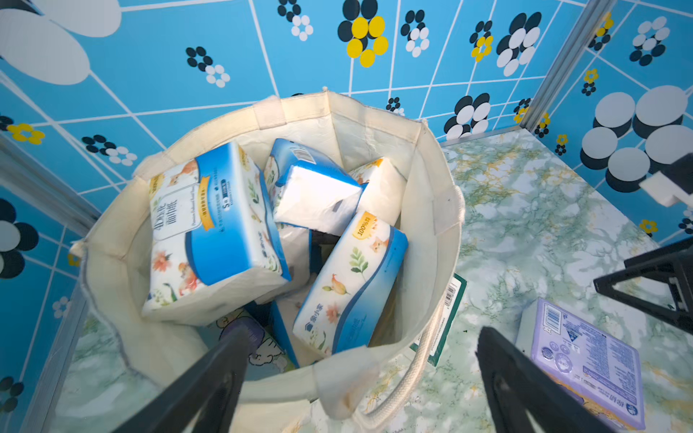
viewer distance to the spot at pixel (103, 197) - 53 cm.
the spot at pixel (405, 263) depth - 26 cm.
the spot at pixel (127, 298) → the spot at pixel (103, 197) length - 53 cm.
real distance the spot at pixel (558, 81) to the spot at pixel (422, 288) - 80 cm.
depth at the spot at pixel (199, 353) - 19 cm.
